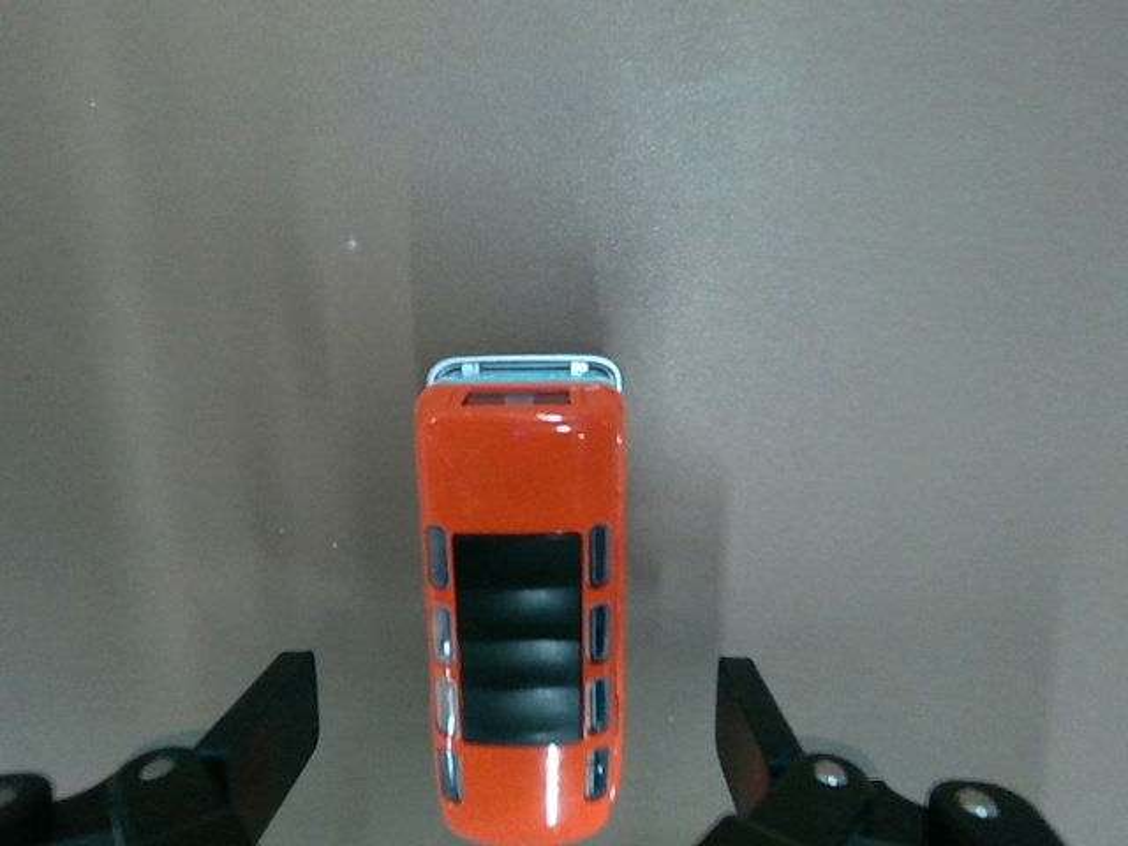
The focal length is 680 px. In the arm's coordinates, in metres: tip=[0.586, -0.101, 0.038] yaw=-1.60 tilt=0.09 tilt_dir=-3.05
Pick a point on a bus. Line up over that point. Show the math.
Bus: at (524, 637)
Going straight down, the gripper lands at: (523, 674)
Error right in the picture ≈ 0.001 m
Error up in the picture ≈ 0.020 m
Picture right, in the arm's axes = (cos(yaw), sin(yaw)) = (cos(-1.60), sin(-1.60)) = (-0.029, -1.000)
Picture up, in the arm's axes = (-sin(yaw), cos(yaw)) = (1.000, -0.029)
Move = error right × picture right + error up × picture up = 0.001 × (-0.029, -1.000) + 0.020 × (1.000, -0.029) = (0.020, -0.002) m
New position = tip + move = (0.586, -0.101) + (0.020, -0.002) = (0.606, -0.103) m
Length of the move = √(0.020² + (-0.002)²) = 0.02010 m
Lined up before the move (within 0.02 m)? 0.02010 ≥ 0.02, so no
